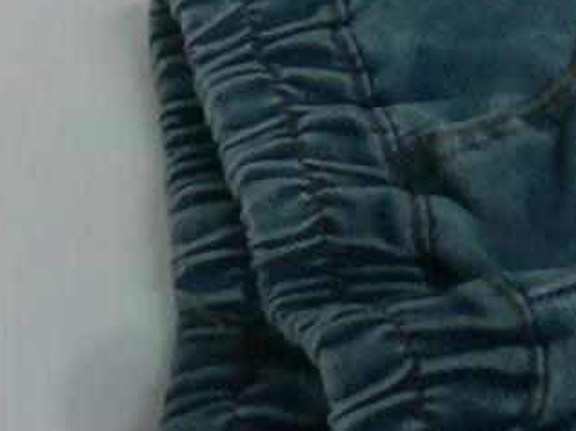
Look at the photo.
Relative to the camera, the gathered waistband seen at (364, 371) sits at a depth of twenty-three centimetres.
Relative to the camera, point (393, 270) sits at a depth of twenty-six centimetres.
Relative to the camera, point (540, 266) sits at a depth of twenty-seven centimetres.
